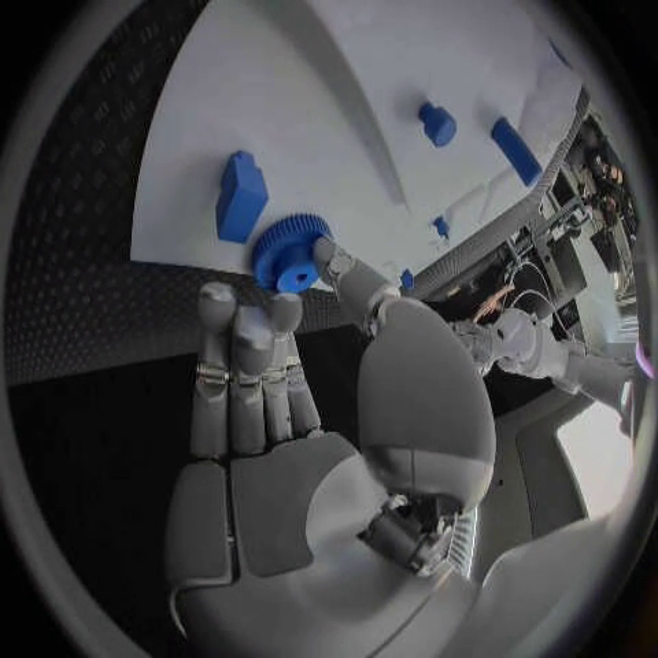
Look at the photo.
(1) depth of point (178, 170)
Use inches. Tell me briefly.
Solution: Its depth is about 2.0 in.
(2) Point to the board, then give the depth in inches.
Solution: (344, 124), 2.5 in
(3) From this vantage point, how far off is the gear, in inches? Tell me briefly.
Solution: Roughly 4.3 in.
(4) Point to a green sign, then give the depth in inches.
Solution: There isn't a green sign in this view.
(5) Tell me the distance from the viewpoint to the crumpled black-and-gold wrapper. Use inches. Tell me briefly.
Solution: I can't spot any crumpled black-and-gold wrapper.
(6) dist point (254, 244) to the blue block @ (243, 193), in inches? Tell me briefly.
Solution: 2.4 in
